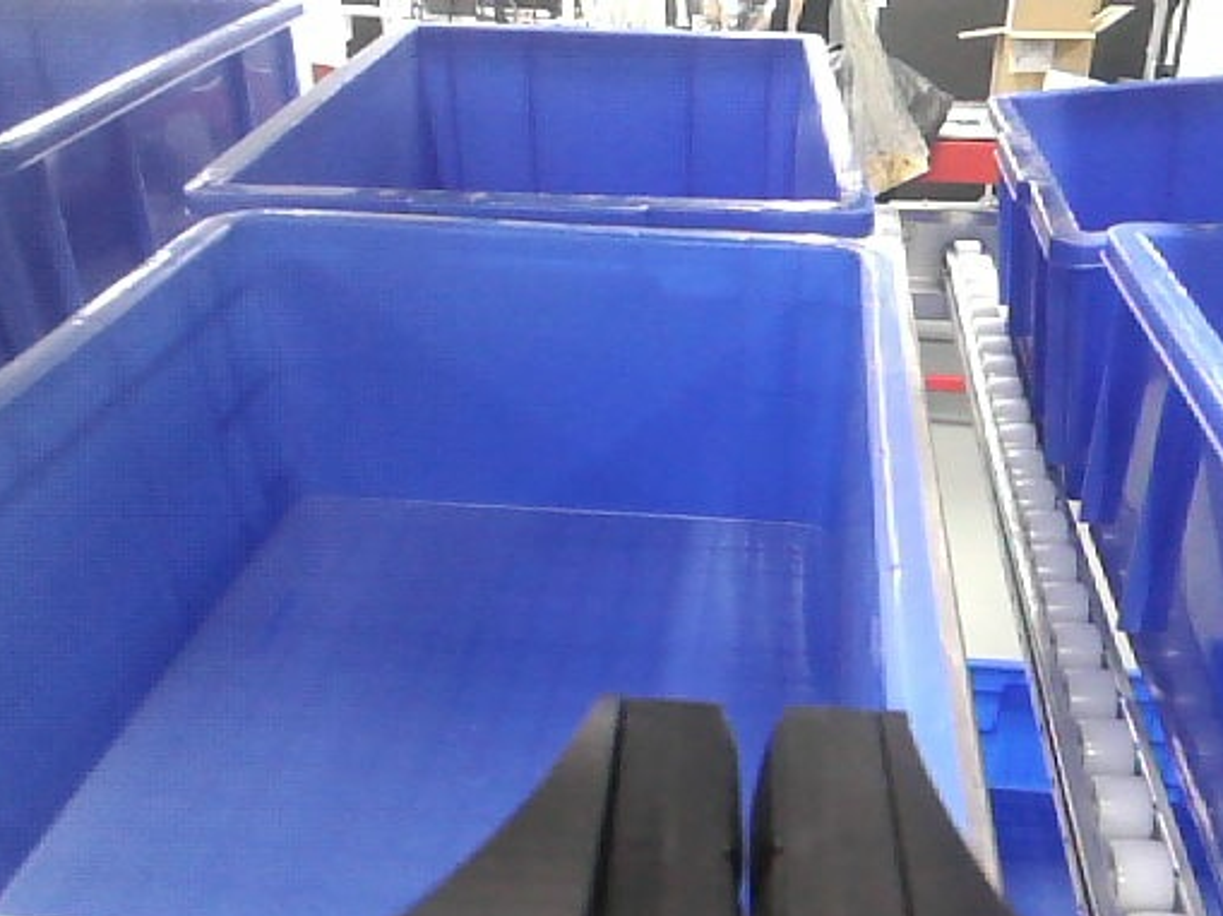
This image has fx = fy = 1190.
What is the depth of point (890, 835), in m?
0.10
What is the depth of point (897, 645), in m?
0.30
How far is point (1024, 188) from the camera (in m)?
0.71
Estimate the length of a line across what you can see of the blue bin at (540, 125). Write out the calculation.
Actual size: about 34.1 cm
Edge pixels: (279, 117), (846, 136)
Size in pixels = sqrt((846 - 279)^2 + (136 - 117)^2) = 567 px
